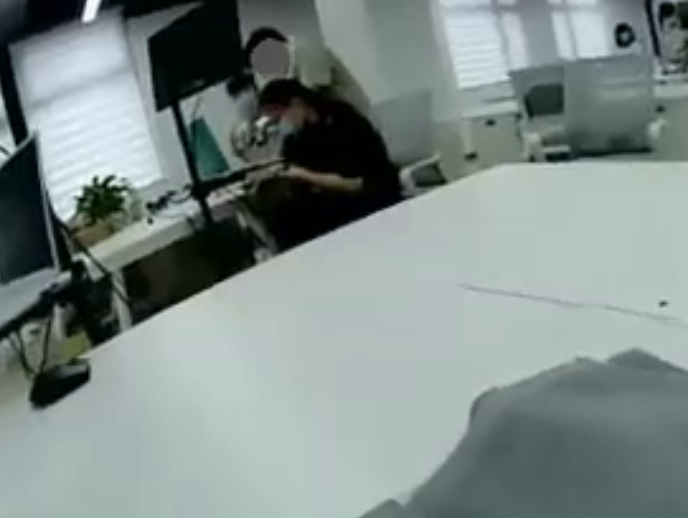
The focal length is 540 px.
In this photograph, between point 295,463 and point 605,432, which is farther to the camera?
point 295,463

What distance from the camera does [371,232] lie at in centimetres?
93.1

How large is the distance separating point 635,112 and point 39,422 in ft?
7.774

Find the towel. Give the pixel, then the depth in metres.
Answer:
(620,496), 0.201 metres

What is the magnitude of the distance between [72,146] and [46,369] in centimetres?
389.6

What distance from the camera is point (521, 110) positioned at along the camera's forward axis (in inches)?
105.56

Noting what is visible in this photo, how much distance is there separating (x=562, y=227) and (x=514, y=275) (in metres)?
0.171

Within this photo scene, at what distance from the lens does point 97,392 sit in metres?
0.593

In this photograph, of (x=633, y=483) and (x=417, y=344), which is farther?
(x=417, y=344)

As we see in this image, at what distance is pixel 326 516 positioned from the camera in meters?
0.283

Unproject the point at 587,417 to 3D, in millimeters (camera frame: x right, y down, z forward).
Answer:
(124, 81, 245)

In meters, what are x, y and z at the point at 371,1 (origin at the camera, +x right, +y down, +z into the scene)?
(0.151, -2.143, 4.089)

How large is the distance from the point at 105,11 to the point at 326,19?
194.5cm

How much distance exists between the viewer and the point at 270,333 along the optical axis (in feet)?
1.971

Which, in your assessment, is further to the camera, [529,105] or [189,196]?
[189,196]

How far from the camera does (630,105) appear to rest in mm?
2073

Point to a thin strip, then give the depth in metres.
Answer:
(620, 305), 0.418 metres

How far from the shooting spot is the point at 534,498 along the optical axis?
22.2 centimetres

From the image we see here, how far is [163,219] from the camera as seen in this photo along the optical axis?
8.295 ft
